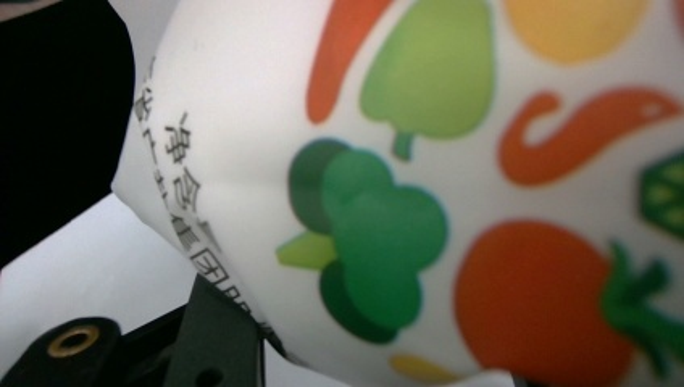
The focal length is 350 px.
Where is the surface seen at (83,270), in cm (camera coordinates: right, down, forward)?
(-19.7, 5.9, 26.5)

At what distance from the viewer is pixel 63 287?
258 millimetres

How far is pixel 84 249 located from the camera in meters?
0.287

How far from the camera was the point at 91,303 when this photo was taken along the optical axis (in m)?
0.232

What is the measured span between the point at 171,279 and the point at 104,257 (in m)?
0.090

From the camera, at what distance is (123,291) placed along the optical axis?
0.753 ft

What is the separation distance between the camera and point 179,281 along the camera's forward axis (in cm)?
21.7

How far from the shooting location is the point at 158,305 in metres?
0.208

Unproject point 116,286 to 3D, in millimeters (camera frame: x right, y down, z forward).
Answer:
(-152, 63, 236)

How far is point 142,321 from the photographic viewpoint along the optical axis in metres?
0.203

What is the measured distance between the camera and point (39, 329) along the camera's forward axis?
0.760 feet

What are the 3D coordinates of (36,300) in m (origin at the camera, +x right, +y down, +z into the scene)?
(-0.226, 0.080, 0.258)

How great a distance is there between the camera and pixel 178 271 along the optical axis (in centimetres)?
22.4
